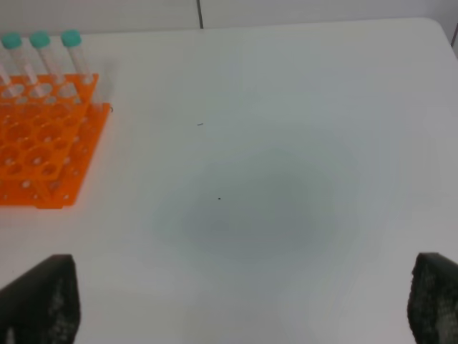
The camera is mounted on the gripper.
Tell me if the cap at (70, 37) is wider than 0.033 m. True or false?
False
